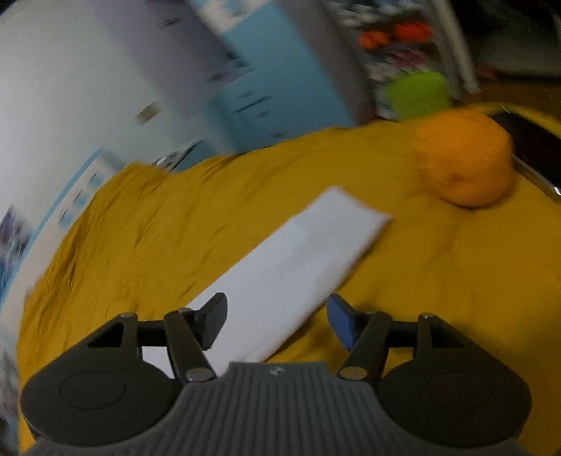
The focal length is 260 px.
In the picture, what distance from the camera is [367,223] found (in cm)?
23.4

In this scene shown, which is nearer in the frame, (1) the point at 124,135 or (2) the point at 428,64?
(2) the point at 428,64

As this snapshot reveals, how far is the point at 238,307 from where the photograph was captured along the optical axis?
262 millimetres

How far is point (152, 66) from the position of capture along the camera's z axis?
1.24m

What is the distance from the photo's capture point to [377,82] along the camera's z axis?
1256mm

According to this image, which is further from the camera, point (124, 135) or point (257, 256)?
point (124, 135)

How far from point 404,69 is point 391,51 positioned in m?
0.12

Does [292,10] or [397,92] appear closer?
[292,10]

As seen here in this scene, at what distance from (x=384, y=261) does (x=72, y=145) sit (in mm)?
1988

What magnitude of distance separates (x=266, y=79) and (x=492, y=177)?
1436 mm

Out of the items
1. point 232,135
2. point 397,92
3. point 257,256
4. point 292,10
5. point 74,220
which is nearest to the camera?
point 257,256

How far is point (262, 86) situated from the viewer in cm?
136.3

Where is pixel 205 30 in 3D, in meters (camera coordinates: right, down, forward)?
(-0.534, -1.464, 1.390)

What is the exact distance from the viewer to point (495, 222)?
16.2 cm

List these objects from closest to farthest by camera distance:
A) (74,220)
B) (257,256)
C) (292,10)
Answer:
(257,256) < (292,10) < (74,220)

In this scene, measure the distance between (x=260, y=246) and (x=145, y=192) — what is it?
3.715ft

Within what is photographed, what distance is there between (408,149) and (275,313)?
243 millimetres

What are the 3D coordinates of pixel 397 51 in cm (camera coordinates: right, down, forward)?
(60.5, -96.3, 102.5)

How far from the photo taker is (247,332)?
0.767ft

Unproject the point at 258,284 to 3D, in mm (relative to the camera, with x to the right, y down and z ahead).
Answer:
(-23, 49, 267)

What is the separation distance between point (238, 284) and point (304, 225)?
0.311 feet

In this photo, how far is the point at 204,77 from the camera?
148.3cm

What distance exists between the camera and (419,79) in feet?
3.33
